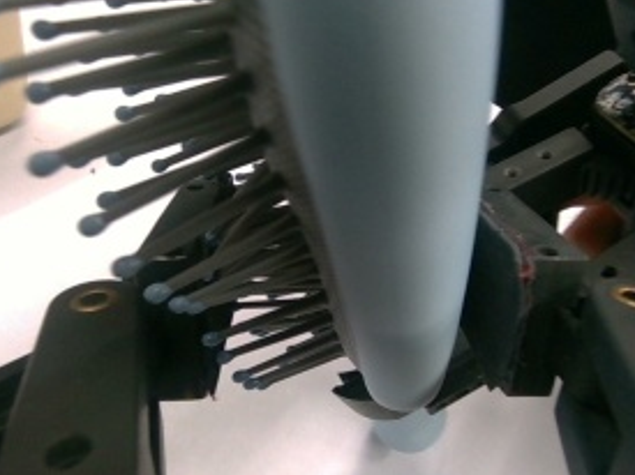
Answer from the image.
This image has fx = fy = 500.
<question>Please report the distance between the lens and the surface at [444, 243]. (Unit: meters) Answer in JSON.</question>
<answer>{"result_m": 0.067}</answer>
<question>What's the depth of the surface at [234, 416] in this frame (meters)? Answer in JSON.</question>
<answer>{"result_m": 0.205}</answer>
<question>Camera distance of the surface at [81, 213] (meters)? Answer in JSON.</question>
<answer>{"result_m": 0.243}</answer>
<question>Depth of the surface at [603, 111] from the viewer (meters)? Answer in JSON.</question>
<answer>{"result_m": 0.128}</answer>
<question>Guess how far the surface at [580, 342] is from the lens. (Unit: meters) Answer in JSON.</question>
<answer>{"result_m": 0.077}</answer>
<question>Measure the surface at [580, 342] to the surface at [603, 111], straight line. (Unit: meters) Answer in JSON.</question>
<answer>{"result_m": 0.078}</answer>
